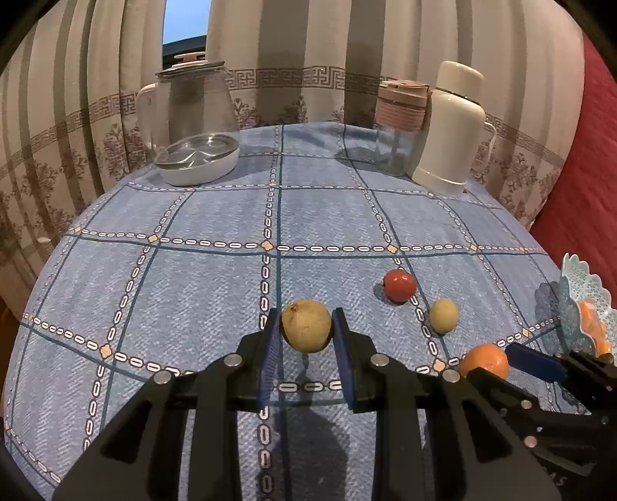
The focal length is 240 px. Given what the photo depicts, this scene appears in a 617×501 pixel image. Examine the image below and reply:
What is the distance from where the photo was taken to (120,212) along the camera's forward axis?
0.237 meters

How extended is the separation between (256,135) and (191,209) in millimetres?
247

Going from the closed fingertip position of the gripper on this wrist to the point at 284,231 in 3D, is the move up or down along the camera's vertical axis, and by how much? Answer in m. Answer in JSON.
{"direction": "up", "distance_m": 0.058}

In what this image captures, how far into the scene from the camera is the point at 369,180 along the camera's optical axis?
1.167ft

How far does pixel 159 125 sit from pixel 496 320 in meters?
0.524

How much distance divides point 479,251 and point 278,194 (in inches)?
10.64

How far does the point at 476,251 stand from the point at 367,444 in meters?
0.254

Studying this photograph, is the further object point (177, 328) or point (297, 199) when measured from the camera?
point (297, 199)

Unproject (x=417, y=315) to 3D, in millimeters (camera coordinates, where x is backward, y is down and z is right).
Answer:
(-178, 51, 93)

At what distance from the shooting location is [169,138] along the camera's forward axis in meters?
0.324

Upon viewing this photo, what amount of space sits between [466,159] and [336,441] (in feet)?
1.430

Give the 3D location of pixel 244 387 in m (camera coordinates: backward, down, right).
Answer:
(-0.067, 0.044, -0.020)

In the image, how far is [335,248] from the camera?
0.231 metres

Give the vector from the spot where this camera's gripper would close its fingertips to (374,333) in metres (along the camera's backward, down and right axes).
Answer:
(-0.035, 0.024, 0.051)

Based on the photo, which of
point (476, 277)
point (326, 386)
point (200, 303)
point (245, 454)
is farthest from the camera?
point (476, 277)

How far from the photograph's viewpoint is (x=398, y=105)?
0.976 feet

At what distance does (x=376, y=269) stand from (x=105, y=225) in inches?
12.46

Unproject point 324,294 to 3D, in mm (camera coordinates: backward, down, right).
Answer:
(-191, 32, 15)

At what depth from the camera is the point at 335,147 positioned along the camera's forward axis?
43.9 cm

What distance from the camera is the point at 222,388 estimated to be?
63 millimetres

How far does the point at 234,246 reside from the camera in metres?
0.222

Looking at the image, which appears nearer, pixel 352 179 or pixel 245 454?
pixel 245 454

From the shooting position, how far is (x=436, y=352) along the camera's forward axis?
15.2 centimetres

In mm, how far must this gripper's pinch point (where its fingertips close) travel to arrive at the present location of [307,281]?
70

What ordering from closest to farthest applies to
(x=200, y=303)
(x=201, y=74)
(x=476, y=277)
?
(x=200, y=303) < (x=476, y=277) < (x=201, y=74)

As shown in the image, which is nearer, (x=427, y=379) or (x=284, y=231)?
(x=427, y=379)

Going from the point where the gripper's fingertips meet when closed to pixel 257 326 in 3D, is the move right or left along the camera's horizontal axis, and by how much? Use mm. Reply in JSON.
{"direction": "left", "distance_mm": 34}
